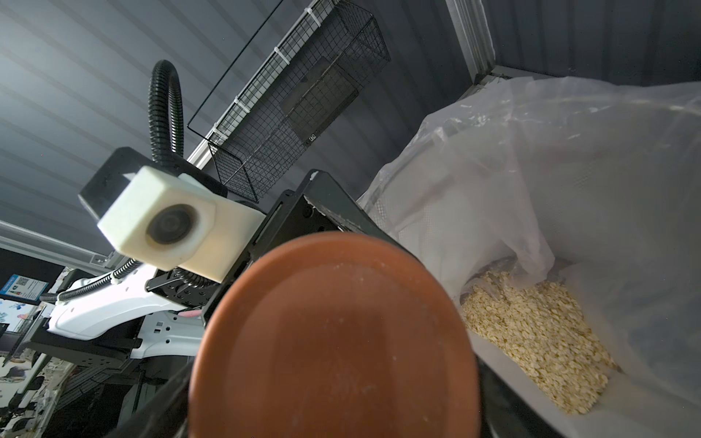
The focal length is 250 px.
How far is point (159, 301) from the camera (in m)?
0.252
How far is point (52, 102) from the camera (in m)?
0.437
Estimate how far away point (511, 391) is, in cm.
6.8
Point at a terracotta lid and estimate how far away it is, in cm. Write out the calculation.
Pixel: (337, 352)
Edge pixels: (204, 335), (466, 334)
Apparent size = √((466 − 204)² + (335 − 334)²) = 262 px
Real size ≈ 7.1 cm
Depth = focal length × real size / apparent size = 250 × 7.1 / 262 = 6.8 cm
